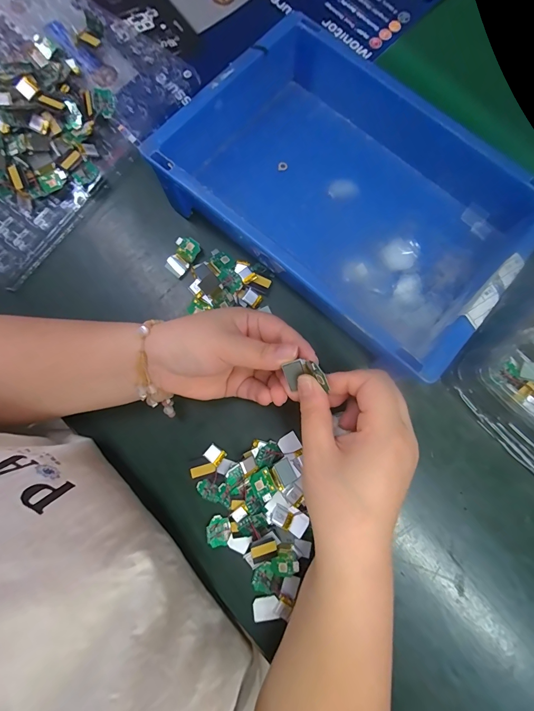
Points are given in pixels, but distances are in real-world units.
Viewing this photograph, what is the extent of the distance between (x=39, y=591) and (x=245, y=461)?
0.15 m

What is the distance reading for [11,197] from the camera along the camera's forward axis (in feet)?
1.14

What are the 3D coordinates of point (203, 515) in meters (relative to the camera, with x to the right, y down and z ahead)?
(-0.056, 0.141, 0.307)

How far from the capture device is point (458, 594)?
0.29 m

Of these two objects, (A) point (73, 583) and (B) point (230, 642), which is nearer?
(A) point (73, 583)

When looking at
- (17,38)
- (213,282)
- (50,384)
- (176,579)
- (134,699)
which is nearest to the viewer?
(134,699)

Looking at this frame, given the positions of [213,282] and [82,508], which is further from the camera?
[213,282]

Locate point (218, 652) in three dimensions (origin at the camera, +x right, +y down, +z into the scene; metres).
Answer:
(-0.032, 0.201, 0.236)

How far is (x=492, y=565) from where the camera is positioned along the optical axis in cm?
29.2

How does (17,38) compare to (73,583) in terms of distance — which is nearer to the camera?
(73,583)

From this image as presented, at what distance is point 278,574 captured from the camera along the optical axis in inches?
11.52

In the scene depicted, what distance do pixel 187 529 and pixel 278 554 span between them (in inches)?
3.26

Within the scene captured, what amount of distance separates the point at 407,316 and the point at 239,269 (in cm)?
16.6

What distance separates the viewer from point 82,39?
1.205 feet

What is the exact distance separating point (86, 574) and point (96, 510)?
3.8 cm

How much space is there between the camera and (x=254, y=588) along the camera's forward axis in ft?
0.97

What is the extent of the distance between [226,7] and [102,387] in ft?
1.54

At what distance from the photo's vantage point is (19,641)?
0.522 feet

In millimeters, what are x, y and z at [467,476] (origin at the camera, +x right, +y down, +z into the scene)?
(181, 108, 299)

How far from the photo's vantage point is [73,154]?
0.34 meters

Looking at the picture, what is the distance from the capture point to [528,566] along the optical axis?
29.1 cm

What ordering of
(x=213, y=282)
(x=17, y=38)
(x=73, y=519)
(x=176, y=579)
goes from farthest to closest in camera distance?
(x=17, y=38) > (x=213, y=282) > (x=176, y=579) > (x=73, y=519)

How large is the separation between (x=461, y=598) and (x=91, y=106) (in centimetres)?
58.1
